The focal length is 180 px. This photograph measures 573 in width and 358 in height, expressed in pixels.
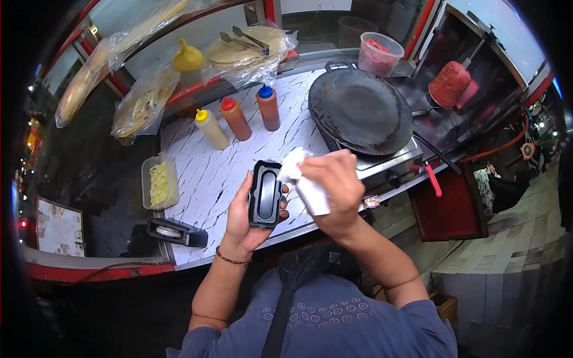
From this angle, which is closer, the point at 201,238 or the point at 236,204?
the point at 236,204

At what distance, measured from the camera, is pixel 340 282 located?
352 millimetres

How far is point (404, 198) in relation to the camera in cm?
154.3

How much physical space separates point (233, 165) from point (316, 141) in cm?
29.9

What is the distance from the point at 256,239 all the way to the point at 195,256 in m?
0.38

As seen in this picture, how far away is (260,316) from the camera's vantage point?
0.808ft

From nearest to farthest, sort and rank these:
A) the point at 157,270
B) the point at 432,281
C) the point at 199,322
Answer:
the point at 199,322
the point at 157,270
the point at 432,281

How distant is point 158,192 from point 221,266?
1.586 ft

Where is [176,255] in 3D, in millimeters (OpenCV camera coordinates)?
(-422, 249, 529)

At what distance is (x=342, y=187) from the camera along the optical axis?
0.695 ft

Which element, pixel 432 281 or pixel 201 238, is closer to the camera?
pixel 201 238

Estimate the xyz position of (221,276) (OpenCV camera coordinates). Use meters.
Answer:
(-0.133, 0.166, 0.291)

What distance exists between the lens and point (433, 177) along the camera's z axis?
0.53 metres

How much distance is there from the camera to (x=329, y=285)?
1.122 feet

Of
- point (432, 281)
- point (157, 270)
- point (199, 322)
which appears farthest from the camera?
point (432, 281)

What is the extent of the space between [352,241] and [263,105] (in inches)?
17.37

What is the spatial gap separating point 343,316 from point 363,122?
0.48 meters

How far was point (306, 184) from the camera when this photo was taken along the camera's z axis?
0.23 m

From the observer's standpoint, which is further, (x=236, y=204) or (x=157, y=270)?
(x=157, y=270)

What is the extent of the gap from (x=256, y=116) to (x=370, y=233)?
579 millimetres

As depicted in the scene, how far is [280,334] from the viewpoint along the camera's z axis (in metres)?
0.20

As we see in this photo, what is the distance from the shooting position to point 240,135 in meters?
0.62

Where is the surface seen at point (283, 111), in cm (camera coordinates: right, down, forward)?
(-3.8, -28.7, 66.6)
